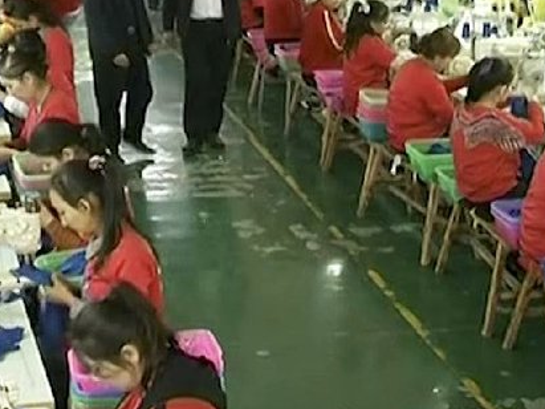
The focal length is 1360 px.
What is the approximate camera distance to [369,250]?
7095mm

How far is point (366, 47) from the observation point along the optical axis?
7.70 metres

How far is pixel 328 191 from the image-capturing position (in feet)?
26.7

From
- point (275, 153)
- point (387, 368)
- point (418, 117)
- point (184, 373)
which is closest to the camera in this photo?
point (184, 373)

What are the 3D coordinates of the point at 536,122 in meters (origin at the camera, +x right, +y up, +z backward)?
(1.22, 0.38, -6.26)

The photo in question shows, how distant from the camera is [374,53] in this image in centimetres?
771

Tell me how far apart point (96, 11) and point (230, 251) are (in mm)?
1946

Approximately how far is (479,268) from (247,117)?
11.8 feet

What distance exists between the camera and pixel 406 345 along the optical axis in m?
5.86

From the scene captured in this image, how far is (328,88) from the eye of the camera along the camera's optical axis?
833 cm

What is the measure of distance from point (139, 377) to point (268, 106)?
7.36 metres

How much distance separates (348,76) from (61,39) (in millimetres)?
1741

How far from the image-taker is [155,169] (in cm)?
866

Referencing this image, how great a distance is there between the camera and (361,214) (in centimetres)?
765

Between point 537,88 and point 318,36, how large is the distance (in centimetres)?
205

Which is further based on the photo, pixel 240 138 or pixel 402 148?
pixel 240 138

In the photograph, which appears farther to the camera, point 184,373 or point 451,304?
point 451,304

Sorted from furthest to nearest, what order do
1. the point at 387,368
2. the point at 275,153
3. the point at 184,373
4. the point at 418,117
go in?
the point at 275,153, the point at 418,117, the point at 387,368, the point at 184,373

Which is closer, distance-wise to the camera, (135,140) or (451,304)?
(451,304)

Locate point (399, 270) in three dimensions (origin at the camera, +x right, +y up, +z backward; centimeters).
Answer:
(63, -33, -678)

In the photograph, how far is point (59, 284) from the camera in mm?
4210

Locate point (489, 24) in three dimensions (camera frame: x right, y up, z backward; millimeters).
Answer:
(1254, 1038, -7847)

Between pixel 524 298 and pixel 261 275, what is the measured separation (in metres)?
1.58
